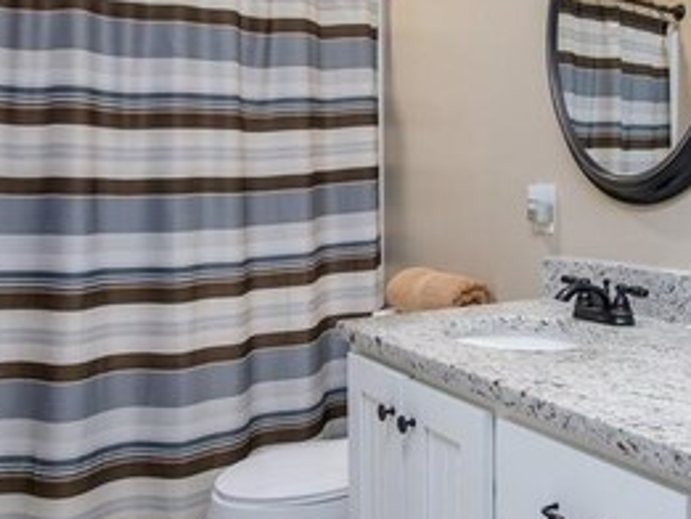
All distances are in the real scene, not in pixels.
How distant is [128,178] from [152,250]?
0.69 feet

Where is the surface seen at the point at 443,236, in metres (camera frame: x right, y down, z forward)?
(0.32, -0.07, 2.31)

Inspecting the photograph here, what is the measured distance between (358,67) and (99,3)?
76 cm

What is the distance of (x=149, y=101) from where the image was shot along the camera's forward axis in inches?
87.4

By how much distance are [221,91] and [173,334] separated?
0.71 metres

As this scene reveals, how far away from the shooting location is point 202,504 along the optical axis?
92.4 inches

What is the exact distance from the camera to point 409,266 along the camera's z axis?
2.54 metres

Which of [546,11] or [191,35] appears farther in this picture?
[191,35]

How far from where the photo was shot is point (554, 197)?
71.5 inches

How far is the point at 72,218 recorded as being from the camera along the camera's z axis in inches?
85.3

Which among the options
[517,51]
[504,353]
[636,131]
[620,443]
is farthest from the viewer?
[517,51]

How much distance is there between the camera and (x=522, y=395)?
102 centimetres

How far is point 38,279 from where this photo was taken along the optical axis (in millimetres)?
2173

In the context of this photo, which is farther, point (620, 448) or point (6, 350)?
point (6, 350)

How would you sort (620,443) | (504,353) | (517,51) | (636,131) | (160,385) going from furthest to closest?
1. (160,385)
2. (517,51)
3. (636,131)
4. (504,353)
5. (620,443)

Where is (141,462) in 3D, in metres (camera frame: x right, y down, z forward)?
(-0.53, 0.55, 2.30)

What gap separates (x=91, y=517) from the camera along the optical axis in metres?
2.26

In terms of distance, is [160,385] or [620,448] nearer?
[620,448]

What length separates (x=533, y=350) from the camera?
1.32 metres

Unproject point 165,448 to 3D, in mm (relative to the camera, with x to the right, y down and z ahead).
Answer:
(-474, 520, 2305)

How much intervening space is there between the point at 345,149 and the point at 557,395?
1569 millimetres

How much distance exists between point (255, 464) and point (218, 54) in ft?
3.83

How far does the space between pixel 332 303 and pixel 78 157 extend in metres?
0.84
